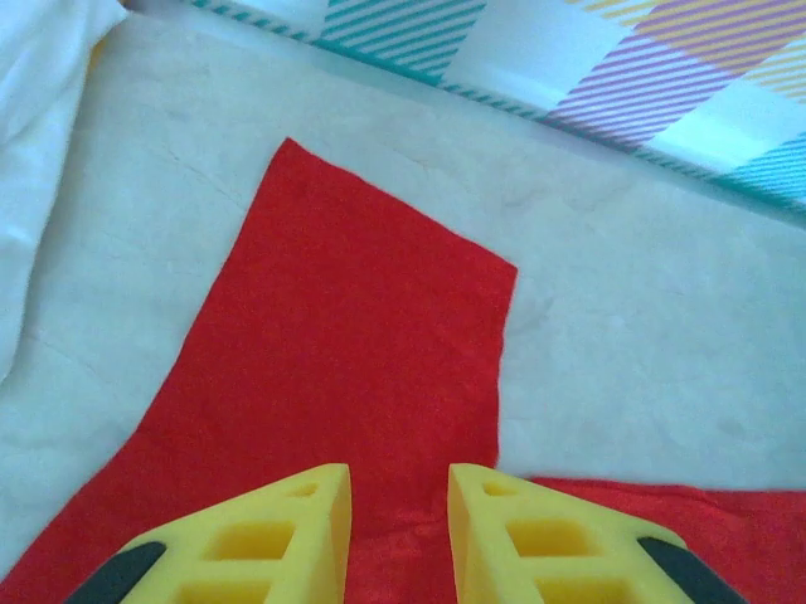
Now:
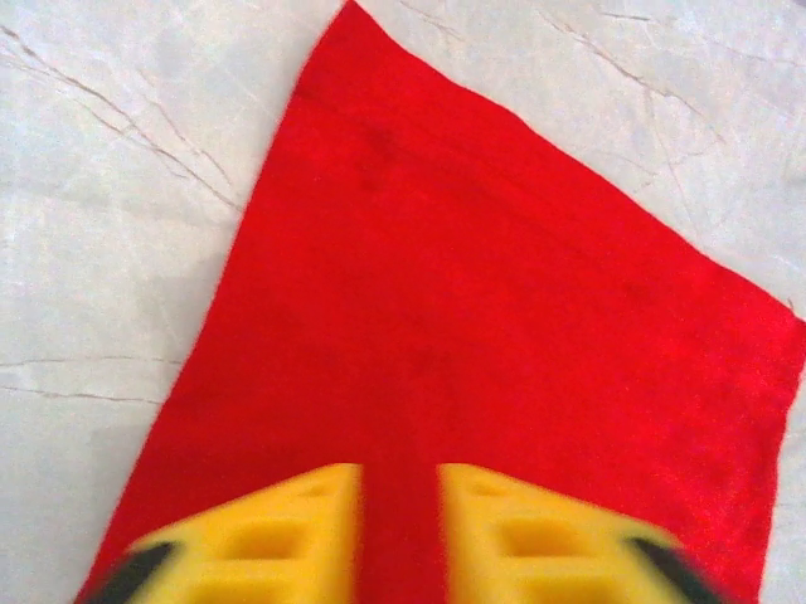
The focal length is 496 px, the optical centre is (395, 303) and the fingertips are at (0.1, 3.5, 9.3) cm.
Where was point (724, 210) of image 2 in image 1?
[469, 217]
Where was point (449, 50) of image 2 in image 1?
[331, 153]
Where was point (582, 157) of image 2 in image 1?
[393, 193]
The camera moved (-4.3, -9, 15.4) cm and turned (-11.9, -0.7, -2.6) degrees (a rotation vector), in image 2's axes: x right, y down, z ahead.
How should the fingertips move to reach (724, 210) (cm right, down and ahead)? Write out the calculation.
In image 1: (469, 217)
Lens distortion: small
With the camera's turn undone = (469, 217) rotated by (11.9, 0.7, 2.6) degrees = (486, 109)
Shift in x = 486 - 724 = -238 px
Pixels from centre = 486 - 395 = 91 px
Depth = (focal length * move right - pixels from centre * move ahead) / shift = (496 * (-4.3) - 91 * 15.4) / (-238) = (-2132.8 - 1401.4) / (-238) = -3534.2 / (-238) = 14.8 cm
Right of the camera = (x - centre x) * depth / focal length = (724 - 395) * 14.8 / 496 = 9.8 cm
Down from the camera = (y - centre y) * depth / focal length = (210 - 303) * 14.8 / 496 = -2.8 cm
From the fingertips = (right, down, depth) - fingertips = (9.8, -2.8, 14.8) - (0.1, 3.5, 9.3) = (9.7, -6.3, 5.5) cm
Between the fingers? no
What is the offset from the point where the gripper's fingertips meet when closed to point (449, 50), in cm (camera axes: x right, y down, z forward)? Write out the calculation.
In image 1: (331, 153)
Lens distortion: small
With the camera's turn undone = (331, 153) rotated by (11.9, 0.7, 2.6) degrees = (342, 29)
Shift in x = 342 - 449 = -107 px
Pixels from centre = 342 - 395 = -53 px
Depth = (focal length * move right - pixels from centre * move ahead) / shift = (496 * (-4.3) - (-53) * 15.4) / (-107) = (-2132.8 - (-816.2)) / (-107) = -1316.6 / (-107) = 12.3 cm
Right of the camera = (x - centre x) * depth / focal length = (449 - 395) * 12.3 / 496 = 1.3 cm
Down from the camera = (y - centre y) * depth / focal length = (50 - 303) * 12.3 / 496 = -6.3 cm
From the fingertips = (right, down, depth) - fingertips = (1.3, -6.3, 12.3) - (0.1, 3.5, 9.3) = (1.2, -9.8, 3.0) cm
Between the fingers? no
